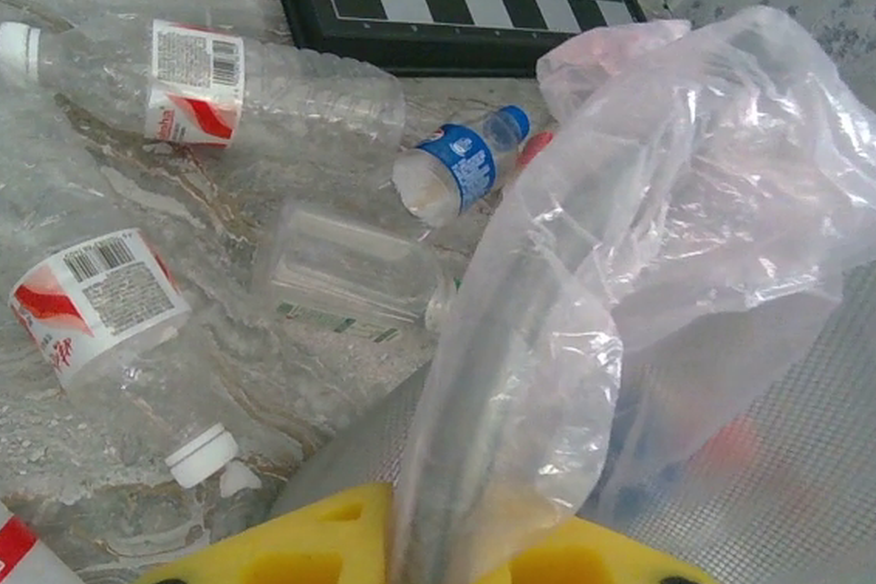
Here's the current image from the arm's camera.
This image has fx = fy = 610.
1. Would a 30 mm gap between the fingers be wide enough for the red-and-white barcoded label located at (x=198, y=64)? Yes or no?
no
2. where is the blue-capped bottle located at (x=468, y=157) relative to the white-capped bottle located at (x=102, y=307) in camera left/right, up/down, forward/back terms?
174 mm right; 94 mm up; 130 mm forward
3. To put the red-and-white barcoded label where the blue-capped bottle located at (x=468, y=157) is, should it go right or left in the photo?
right
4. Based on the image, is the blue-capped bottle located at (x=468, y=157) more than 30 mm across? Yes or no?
yes
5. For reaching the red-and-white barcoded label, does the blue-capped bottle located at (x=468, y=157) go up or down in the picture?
up
